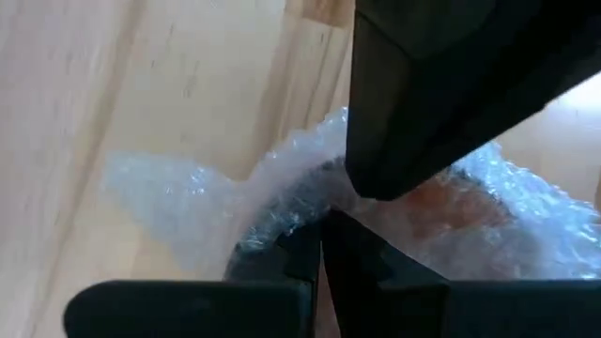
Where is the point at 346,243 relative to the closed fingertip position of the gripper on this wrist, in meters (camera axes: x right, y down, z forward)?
(0.001, 0.000, -0.033)

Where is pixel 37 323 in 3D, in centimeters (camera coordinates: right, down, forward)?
(-13.0, 7.6, 15.0)

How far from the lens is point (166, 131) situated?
6.03 inches

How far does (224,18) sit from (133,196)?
10.1cm

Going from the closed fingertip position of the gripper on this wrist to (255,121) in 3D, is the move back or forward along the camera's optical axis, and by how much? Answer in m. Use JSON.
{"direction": "forward", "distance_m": 0.049}

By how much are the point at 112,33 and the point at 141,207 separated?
87 mm

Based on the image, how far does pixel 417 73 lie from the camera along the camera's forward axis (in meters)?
0.035

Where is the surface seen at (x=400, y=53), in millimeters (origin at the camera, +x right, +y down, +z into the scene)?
(12, -14, 37)

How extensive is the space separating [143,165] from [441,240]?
0.138 meters

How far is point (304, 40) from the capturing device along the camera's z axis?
16.0 centimetres

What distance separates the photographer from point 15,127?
14.5cm

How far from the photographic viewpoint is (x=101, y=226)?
151 millimetres

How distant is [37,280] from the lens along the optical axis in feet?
0.488

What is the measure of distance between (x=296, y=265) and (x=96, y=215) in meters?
0.134

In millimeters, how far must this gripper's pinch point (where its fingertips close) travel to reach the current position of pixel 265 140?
67

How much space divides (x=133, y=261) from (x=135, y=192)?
36 mm

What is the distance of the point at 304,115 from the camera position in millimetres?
161

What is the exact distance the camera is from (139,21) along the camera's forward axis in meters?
0.149

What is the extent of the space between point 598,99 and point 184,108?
0.241 metres

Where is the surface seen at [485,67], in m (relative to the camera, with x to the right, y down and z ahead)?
(0.021, -0.012, 0.034)

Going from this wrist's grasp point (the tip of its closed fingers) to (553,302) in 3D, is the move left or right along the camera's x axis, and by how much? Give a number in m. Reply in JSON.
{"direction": "right", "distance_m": 0.019}

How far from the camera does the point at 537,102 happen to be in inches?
1.56
